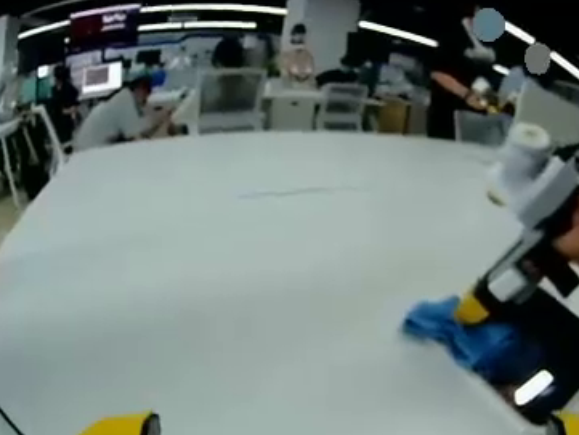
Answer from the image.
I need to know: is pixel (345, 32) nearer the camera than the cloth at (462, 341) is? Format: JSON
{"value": false}
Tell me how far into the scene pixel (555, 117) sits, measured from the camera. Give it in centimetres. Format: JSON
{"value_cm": 114}
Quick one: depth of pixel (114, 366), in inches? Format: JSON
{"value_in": 10}
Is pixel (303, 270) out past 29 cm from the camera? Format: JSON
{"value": true}
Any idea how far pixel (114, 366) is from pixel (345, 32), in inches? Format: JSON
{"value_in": 200}
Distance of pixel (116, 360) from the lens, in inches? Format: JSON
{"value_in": 11}
